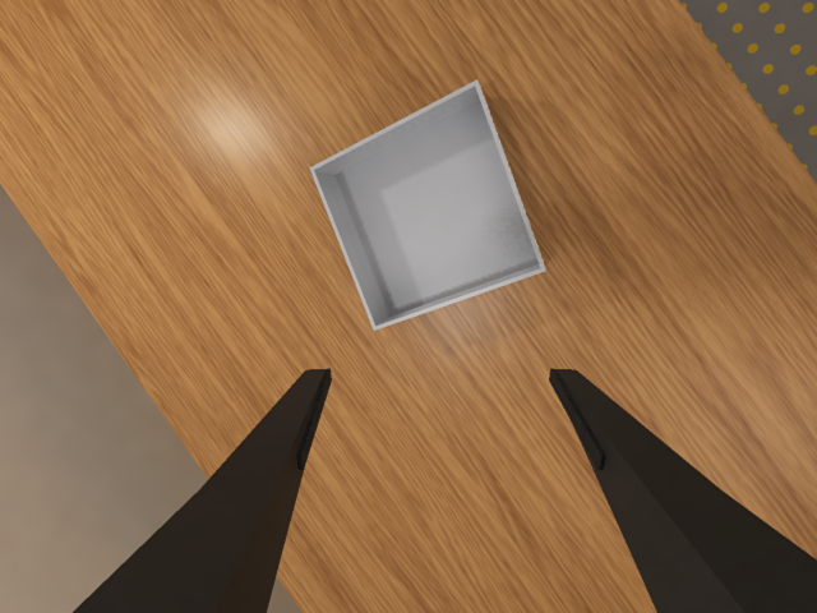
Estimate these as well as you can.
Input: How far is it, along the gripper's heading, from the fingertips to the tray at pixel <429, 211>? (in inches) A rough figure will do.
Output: I'd say 8in.
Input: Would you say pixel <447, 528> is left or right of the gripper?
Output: Hmm, right.
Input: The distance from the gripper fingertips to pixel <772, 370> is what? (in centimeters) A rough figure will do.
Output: Around 28cm to pixel <772, 370>.
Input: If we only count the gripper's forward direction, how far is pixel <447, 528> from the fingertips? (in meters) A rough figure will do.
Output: I'd say 0.15m.
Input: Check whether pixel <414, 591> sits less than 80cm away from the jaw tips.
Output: yes
